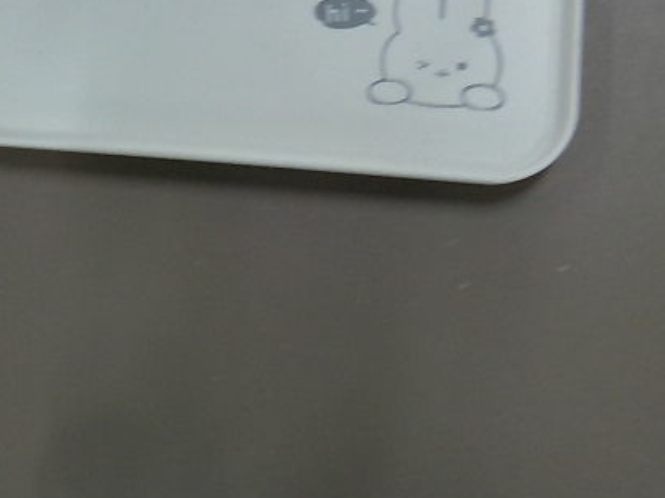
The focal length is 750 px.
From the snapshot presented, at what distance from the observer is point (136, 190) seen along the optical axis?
34.5 centimetres

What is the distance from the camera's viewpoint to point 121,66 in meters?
0.35

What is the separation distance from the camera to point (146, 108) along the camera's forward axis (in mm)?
349

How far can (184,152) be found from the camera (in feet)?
1.11

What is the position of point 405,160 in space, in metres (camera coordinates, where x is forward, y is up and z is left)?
(0.333, 0.039, -0.032)

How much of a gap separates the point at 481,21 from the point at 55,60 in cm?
20.4

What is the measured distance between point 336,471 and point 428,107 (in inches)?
6.46

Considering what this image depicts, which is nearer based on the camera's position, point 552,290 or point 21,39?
point 552,290

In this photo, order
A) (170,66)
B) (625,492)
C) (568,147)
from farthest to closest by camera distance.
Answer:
(170,66) → (568,147) → (625,492)

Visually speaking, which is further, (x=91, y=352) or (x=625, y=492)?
(x=91, y=352)

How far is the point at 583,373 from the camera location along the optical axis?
1.031ft

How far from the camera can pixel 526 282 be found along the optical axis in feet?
1.06

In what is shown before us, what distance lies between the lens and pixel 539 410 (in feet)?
1.03

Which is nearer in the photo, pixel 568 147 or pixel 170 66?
pixel 568 147

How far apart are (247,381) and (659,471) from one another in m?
0.17

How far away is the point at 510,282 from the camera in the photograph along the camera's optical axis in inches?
12.70

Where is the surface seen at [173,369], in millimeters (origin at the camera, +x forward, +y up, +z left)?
(330, -54, 71)

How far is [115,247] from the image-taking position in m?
0.34

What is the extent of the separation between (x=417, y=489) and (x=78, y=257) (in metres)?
0.18

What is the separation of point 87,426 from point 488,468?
0.17 metres

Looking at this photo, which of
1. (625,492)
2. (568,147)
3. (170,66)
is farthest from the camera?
(170,66)

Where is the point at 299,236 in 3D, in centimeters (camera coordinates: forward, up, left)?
(33.4, 0.6, 1.5)

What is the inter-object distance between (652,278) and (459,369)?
8.9 cm
